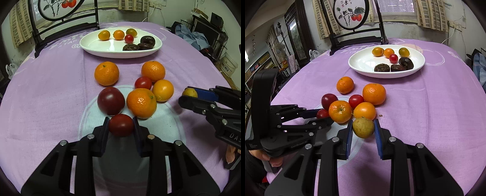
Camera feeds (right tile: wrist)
Which is nearer to the camera, would you say: the purple cloth at pixel 433,105 or the small yellow-green fruit at pixel 363,127? -> The small yellow-green fruit
The dark chair at pixel 357,40 is how far from the camera? -> 483 mm
Of the two, pixel 313,77 and pixel 303,74, which is closest to the camera? -> Pixel 313,77
Please report the distance between the lens and pixel 340,88. -> 212 mm
